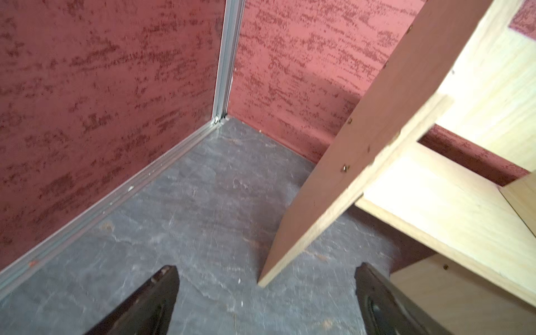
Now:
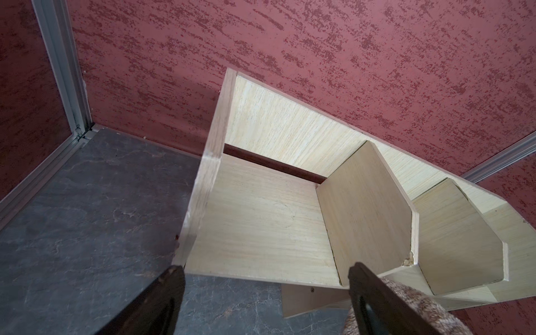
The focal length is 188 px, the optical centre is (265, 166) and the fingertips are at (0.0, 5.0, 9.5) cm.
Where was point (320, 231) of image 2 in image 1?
[527, 238]
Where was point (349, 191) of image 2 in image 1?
out of view
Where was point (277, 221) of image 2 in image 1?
[458, 200]
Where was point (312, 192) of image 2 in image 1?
[495, 191]
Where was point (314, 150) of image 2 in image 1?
[524, 120]
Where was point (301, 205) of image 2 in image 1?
[484, 198]
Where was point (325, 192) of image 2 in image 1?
[526, 189]
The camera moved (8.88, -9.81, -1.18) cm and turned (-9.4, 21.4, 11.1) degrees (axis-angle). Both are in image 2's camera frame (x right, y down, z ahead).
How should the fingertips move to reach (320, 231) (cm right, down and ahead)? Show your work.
In image 1: (527, 238)
Lens distortion: small
Corrected for the turn = (527, 238) rotated by (9.4, -21.4, -11.1) degrees = (387, 159)
Disparity in y = 159 - 231 = -72 px
Pixels from centre = 159 - 166 = -7 px
Depth = (focal length · move down - pixels from centre · move ahead) / disparity = (188 · (-9.81) - (-7) · (-1.18)) / (-72) = (-1844.28 - 8.26) / (-72) = -1852.54 / (-72) = 25.7 cm
Right of the camera ≈ 7.5 cm
Down from the camera ≈ 8.3 cm
Offset = (right, down, depth) - fingertips = (7.5, 8.3, 25.7) - (0.0, 5.0, 9.5) = (7.5, 3.3, 16.2) cm
Would closing now pinch that exact spot? no
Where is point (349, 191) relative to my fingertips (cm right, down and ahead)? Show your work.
In image 1: out of view, so can't triangulate
Depth ≈ 25.4 cm
Right of the camera ≈ 11.2 cm
Down from the camera ≈ 3.2 cm
Offset = (right, down, depth) - fingertips = (11.2, 3.2, 25.4) - (0.0, 5.0, 9.5) = (11.2, -1.8, 15.9) cm
Would closing now pinch that exact spot? no
